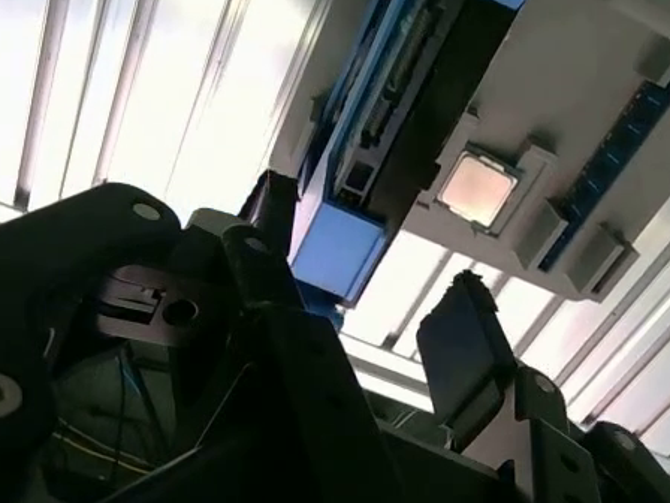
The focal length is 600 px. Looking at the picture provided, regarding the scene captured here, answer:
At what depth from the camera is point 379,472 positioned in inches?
2.78

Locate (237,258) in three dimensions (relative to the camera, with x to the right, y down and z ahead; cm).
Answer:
(-1.7, 0.1, 10.6)

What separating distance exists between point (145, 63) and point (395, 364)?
0.778 feet

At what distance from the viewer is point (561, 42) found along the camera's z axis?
29.1 cm

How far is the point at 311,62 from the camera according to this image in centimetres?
29.8

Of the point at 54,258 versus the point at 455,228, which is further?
the point at 455,228

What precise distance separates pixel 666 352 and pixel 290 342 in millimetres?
380

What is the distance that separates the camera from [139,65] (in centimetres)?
30.9

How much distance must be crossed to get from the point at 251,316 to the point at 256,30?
0.241 metres

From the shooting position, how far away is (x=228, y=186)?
13.36 inches

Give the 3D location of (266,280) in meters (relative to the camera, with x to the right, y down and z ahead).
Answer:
(-0.012, 0.005, 0.104)

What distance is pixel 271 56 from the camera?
1.003ft

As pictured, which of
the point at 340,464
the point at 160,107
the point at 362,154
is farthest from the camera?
the point at 160,107

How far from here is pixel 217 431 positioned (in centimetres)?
8.9

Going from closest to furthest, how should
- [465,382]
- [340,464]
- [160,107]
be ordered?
[340,464], [465,382], [160,107]

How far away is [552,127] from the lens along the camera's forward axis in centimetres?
31.0

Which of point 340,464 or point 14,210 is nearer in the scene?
point 340,464

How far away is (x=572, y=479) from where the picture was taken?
8.8 centimetres

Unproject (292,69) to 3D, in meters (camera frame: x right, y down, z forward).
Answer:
(-0.022, -0.092, 0.308)

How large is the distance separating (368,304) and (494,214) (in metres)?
0.099

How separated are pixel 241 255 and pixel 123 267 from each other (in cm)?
2.1

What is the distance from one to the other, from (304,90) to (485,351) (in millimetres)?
209
